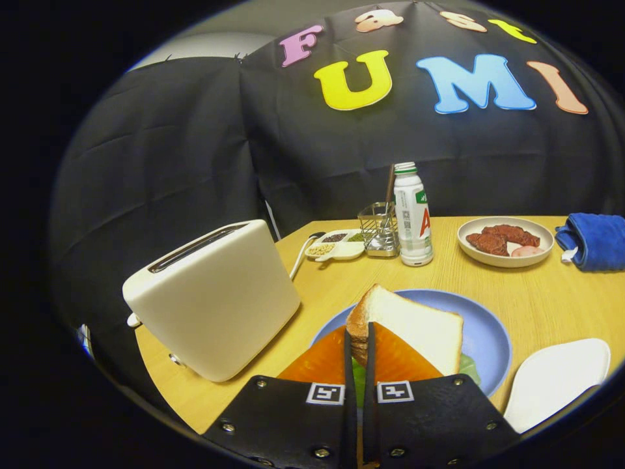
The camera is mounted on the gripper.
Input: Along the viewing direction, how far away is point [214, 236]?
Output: I'd say 32.0 centimetres.
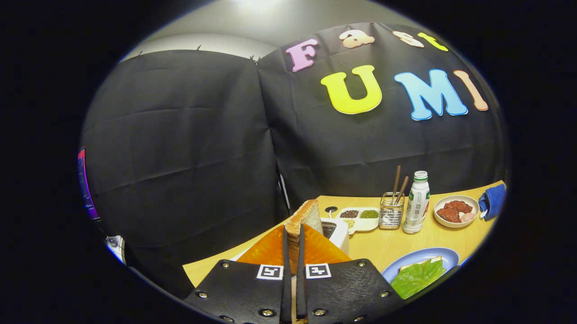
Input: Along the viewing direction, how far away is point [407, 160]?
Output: I'd say 53.7 centimetres.
